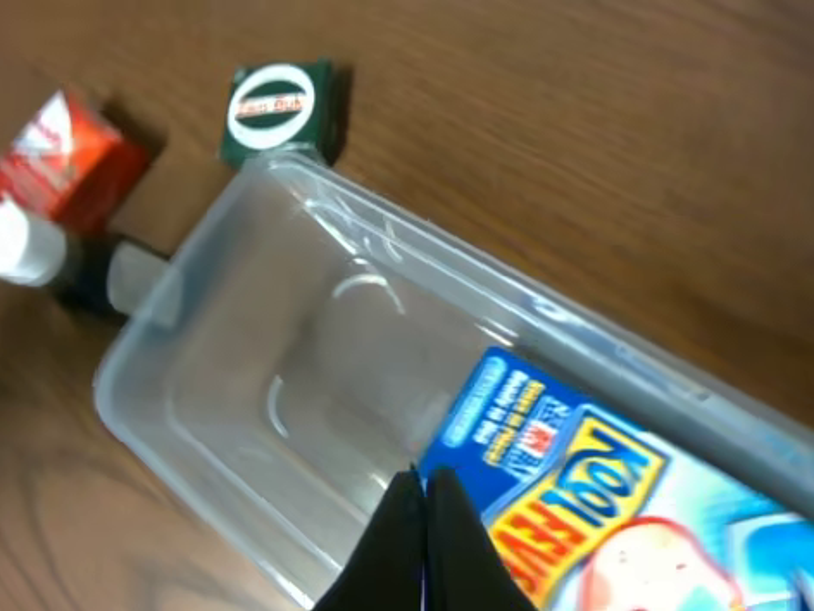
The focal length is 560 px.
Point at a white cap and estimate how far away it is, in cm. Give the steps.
Position in the image: (19, 244)
Endpoints: (1, 278), (34, 216)
Size in the image = sqrt((34 - 1)^2 + (278 - 216)^2) = 70 px
Actual size ≈ 2.9 cm
Distance from the camera = focal length * actual size / size in the image = 560 * 2.9 / 70 = 23.2 cm
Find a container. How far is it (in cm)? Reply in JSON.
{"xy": [276, 403], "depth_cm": 30.7}
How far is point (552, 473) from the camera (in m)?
0.23
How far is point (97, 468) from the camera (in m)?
0.32
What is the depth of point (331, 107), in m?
0.33
